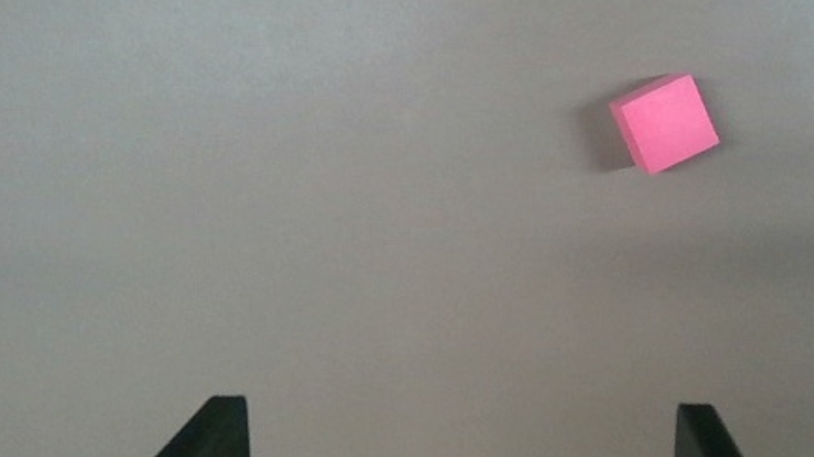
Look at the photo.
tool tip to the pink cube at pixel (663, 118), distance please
0.426 metres from the fingertips.

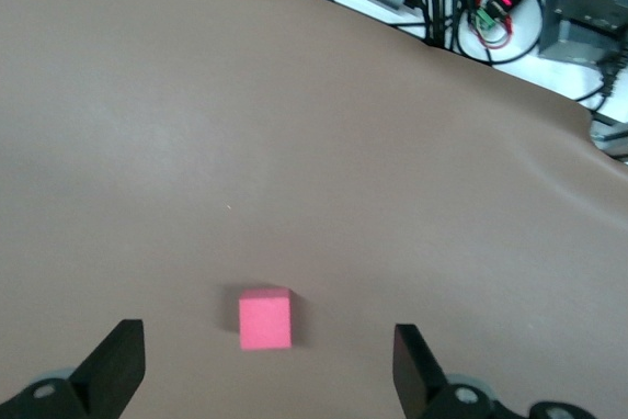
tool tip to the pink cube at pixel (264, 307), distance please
0.349 metres from the fingertips.

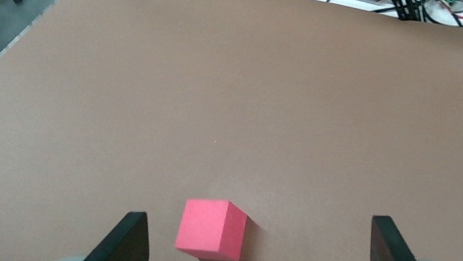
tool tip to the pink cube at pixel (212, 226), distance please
0.301 metres from the fingertips.

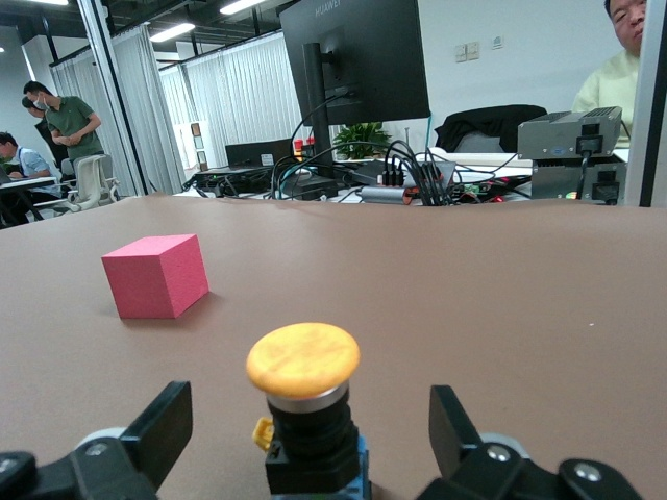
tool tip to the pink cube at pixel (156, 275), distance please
0.226 metres from the fingertips.

